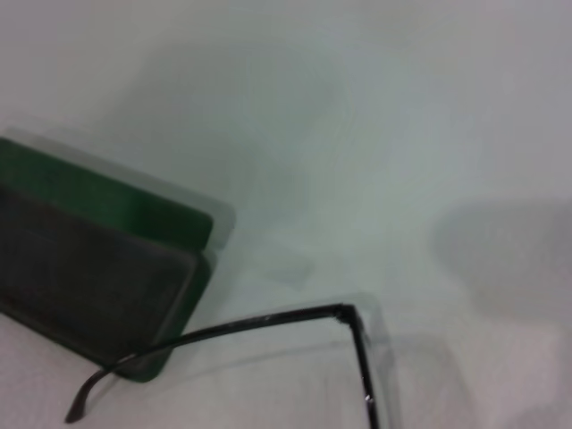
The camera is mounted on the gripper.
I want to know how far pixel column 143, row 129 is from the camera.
The camera is 314 mm from pixel column 143, row 129.
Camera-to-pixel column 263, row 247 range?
The camera is 270 mm from pixel column 263, row 247.
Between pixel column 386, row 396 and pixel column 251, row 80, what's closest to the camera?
Pixel column 386, row 396, by the look of it.
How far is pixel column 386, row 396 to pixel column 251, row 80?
About 186 mm, straight-line.
